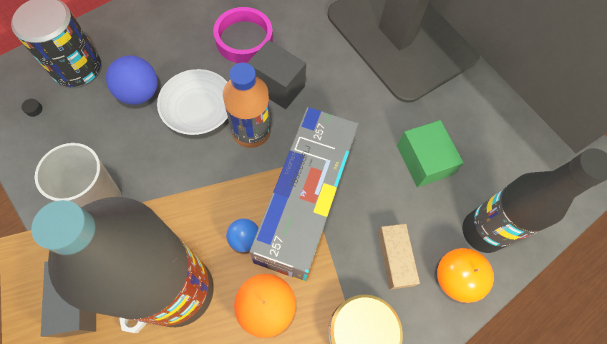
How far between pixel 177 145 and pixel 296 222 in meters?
0.227

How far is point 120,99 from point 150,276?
1.211ft

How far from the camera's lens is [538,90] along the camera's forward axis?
526 millimetres

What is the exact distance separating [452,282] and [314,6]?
487mm

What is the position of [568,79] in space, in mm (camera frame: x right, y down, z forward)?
(296, -104, 482)

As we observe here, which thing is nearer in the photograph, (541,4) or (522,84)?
(541,4)

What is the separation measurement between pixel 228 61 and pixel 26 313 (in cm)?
43.6

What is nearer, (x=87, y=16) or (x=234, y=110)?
(x=234, y=110)

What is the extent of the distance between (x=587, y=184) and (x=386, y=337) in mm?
265

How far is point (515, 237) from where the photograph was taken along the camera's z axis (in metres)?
0.498

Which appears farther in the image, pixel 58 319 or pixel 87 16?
pixel 87 16

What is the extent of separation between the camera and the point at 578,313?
1321 millimetres

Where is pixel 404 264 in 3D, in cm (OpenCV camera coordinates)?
(12.7, 11.5, 54.0)

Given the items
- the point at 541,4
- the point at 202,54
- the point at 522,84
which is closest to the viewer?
the point at 541,4

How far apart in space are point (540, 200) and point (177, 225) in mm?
430

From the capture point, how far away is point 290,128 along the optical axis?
2.086 ft

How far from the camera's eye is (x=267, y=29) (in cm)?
67.7

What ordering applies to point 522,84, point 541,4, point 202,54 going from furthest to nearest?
point 202,54 > point 522,84 > point 541,4

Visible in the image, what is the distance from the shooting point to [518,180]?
1.514 ft

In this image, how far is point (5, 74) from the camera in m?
0.652

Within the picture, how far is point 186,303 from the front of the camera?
0.434m

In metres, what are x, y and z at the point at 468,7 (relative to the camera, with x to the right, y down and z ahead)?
(0.211, -0.210, 0.552)

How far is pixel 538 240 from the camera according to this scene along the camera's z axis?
1.923ft
